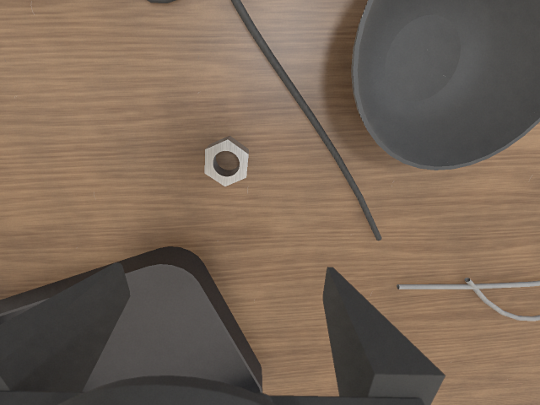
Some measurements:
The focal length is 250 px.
Prompt: Next: the bowl at (447, 78) or the tray at (164, 323), which is closer to the camera?
Response: The bowl

Prompt: Which sits in front relative to the camera, the nut at (221, 172) or the spot at (254, 256)?
Response: The nut at (221, 172)

Prompt: Can you tell how far the spot at (72, 132) is from the camera, in cm?
Response: About 23 centimetres

Prompt: please estimate depth for the spot at (442, 52)
I need it in cm.
Response: About 22 centimetres

Prompt: Give me the depth of the spot at (178, 342). I need it in cm.
Response: About 35 centimetres

Prompt: What's the length of the vector from the tray at (164, 323) to the spot at (58, 148), in cm?
Response: About 24 centimetres

Prompt: Give me the direct distance from the nut at (221, 172) to the bowl at (447, 78). I need it in cm.
Response: About 22 centimetres

Prompt: please estimate depth for the spot at (64, 237)
I need it in cm.
Response: About 28 centimetres

